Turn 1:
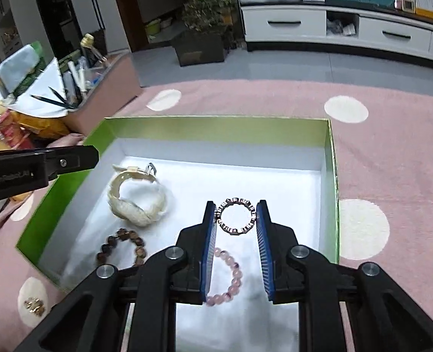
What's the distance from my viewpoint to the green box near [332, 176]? Approximately 16cm.
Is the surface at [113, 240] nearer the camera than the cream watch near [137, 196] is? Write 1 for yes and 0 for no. 1
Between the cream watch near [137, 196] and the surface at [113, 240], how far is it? About 7cm, straight-line.
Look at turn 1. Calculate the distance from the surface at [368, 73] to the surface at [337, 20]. My estimate is 47cm.
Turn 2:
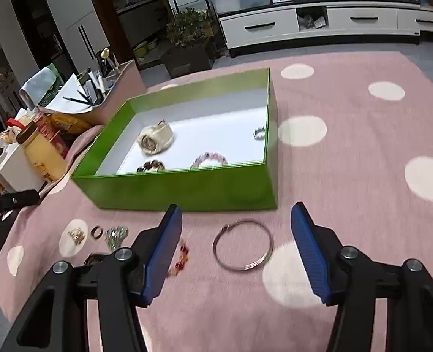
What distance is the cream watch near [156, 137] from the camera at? Roughly 37cm from the viewpoint.
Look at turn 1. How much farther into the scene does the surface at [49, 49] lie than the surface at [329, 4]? Roughly 141cm farther from the camera.
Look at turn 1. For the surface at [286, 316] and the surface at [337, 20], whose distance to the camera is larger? The surface at [337, 20], by depth.
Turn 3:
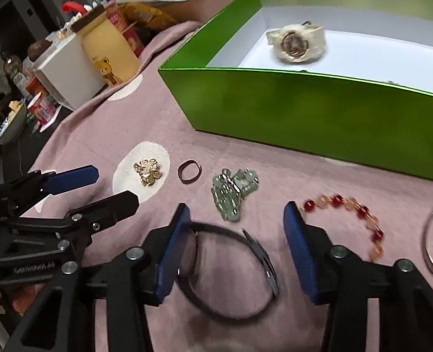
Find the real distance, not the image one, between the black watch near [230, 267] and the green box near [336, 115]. approx 11cm
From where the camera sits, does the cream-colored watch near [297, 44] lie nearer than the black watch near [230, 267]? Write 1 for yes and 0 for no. 0
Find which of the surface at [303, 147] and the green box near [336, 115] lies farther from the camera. That would be the surface at [303, 147].
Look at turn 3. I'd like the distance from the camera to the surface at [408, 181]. Somewhere near 12cm.
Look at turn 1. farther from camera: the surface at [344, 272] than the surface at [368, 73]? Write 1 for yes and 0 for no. 0
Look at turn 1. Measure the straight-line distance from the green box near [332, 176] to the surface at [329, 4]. Close to 160cm.
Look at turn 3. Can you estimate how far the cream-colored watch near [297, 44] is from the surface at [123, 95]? About 26cm, straight-line.
